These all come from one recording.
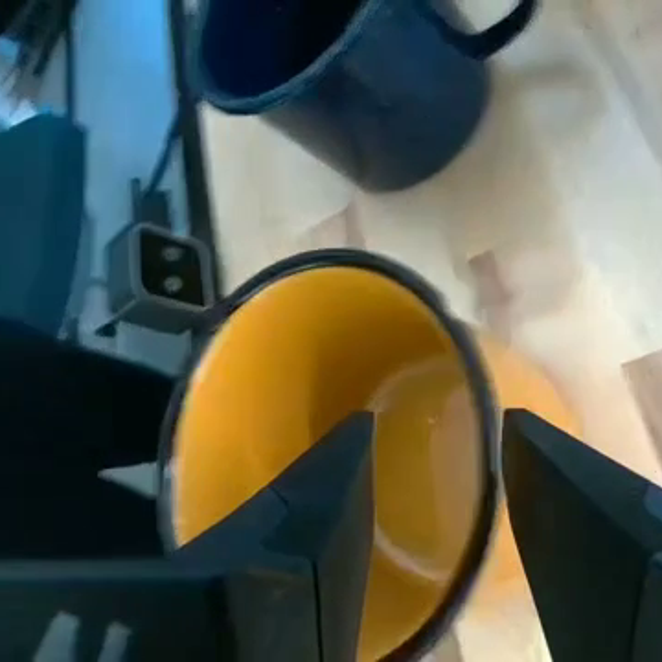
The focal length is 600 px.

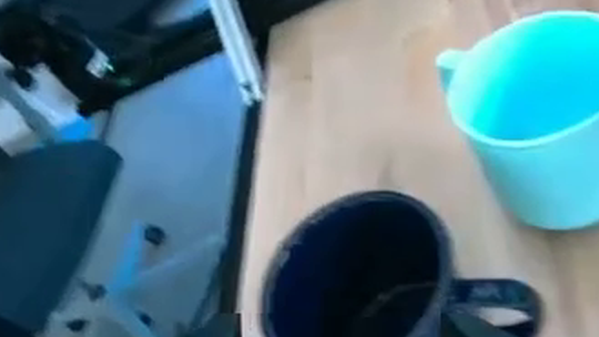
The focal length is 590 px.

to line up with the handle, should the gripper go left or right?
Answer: right
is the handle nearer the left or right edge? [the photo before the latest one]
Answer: right
